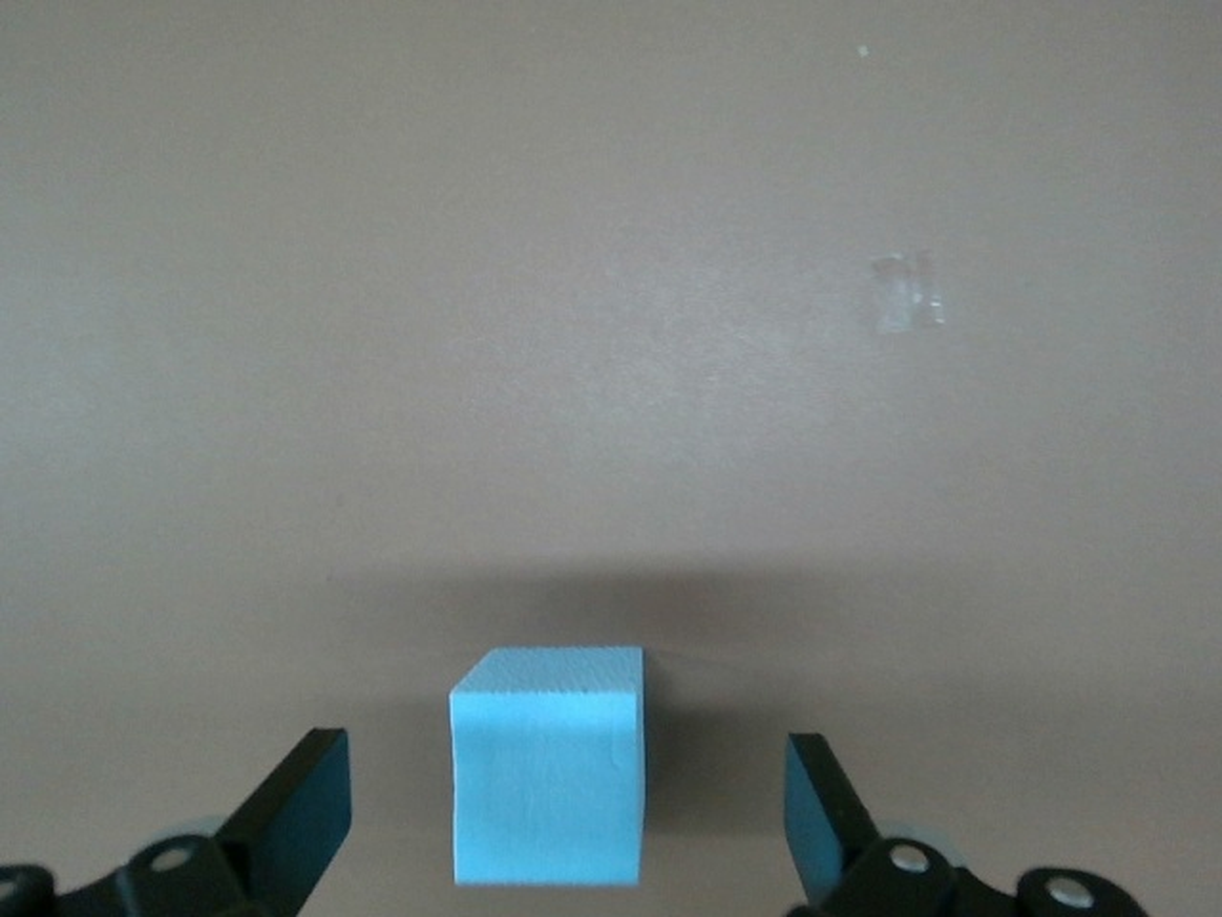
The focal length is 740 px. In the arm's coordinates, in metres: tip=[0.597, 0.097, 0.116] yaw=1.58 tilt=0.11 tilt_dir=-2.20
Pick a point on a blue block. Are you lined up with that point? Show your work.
Blue block: at (545, 717)
Spot straight below the gripper: (593, 684)
Gap right in the image ~ -0.013 m
Gap up in the image ~ -0.008 m
Image right, in the arm's axes = (cos(yaw), sin(yaw)) = (cos(1.58), sin(1.58)) = (-0.009, 1.000)
Image up, in the arm's axes = (-sin(yaw), cos(yaw)) = (-1.000, -0.009)
Move = gap right * image right + gap up * image up = -0.013 * (-0.009, 1.000) + (-0.008) * (-1.000, -0.009) = (0.008, -0.013) m
New position = tip + move = (0.597, 0.097) + (0.008, -0.013) = (0.605, 0.084) m
Length of the move = sqrt(0.008**2 + (-0.013)**2) = 0.015 m
Lined up (within 0.02 m)? 0.015 < 0.02, so yes
